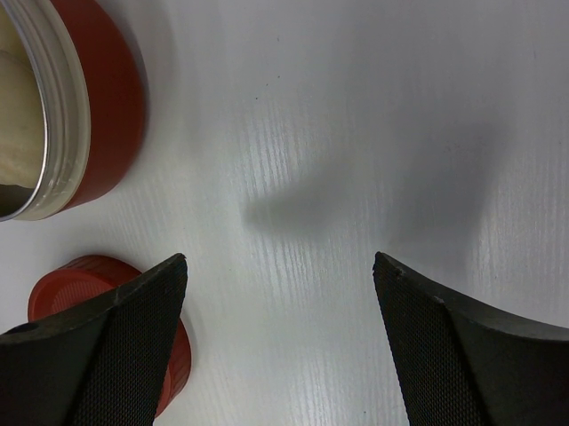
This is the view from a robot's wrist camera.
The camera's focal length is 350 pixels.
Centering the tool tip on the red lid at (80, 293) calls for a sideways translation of 127 millimetres to the left.
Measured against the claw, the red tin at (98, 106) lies left.
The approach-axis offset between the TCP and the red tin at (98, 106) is 48 millimetres.
